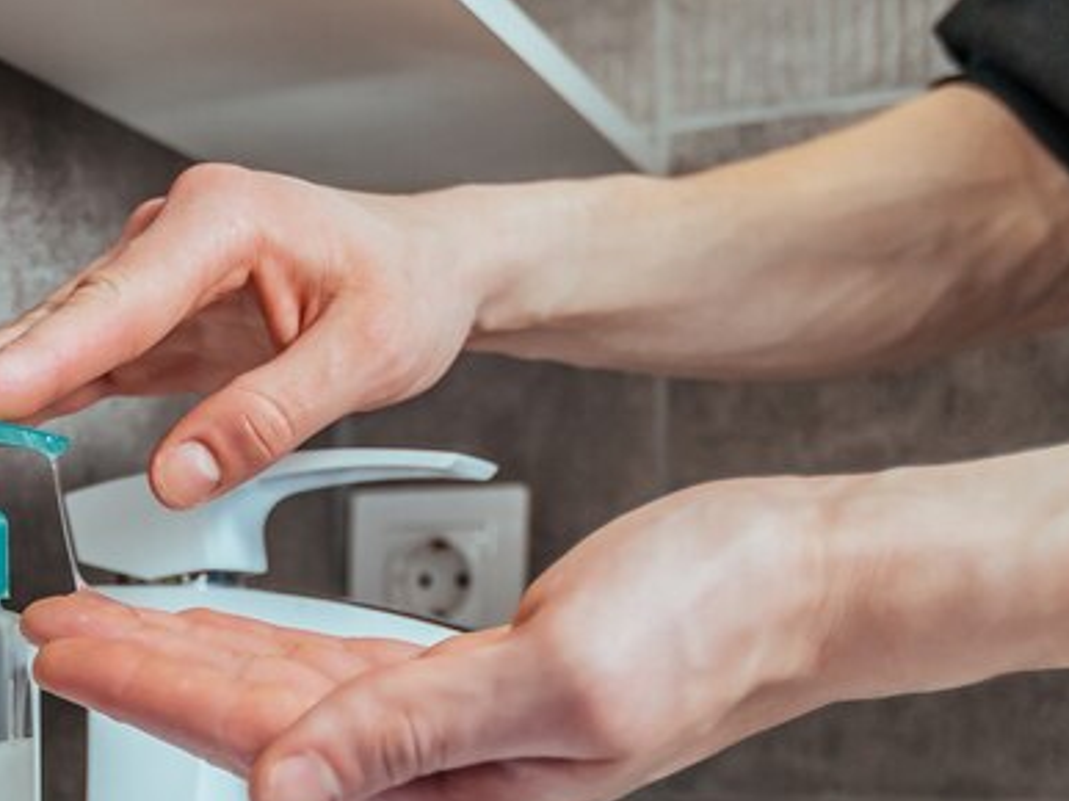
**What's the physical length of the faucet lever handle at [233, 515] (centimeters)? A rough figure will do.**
around 12 centimeters

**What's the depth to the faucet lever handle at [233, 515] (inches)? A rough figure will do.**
around 30 inches

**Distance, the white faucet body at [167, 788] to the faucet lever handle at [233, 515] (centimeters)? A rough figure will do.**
around 8 centimeters

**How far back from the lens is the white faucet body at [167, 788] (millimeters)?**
around 735 millimeters

